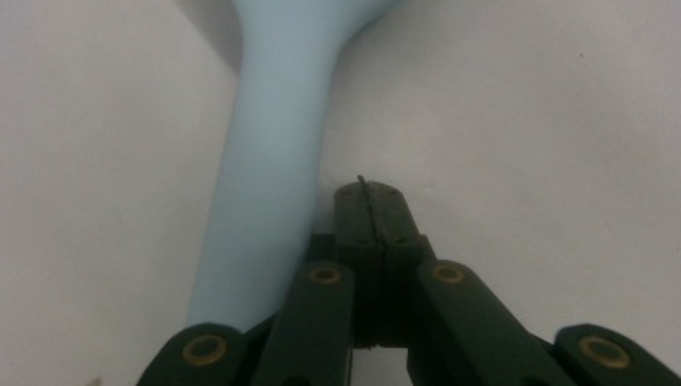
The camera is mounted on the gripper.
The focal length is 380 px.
(1) Relative to the camera, is the spot at pixel (175, 128) nearer than the spot at pixel (415, 251)?
Solution: no
(2) By how much does the camera's distance to the spot at pixel (484, 37) exceed its distance to the spot at pixel (327, 28)?
Solution: 37 millimeters
(3) Estimate how far from the lens the spot at pixel (358, 156) is.
Solution: 114 millimeters
(4) So how far away from us is the spot at pixel (547, 99) in this picture?
Solution: 120 millimeters
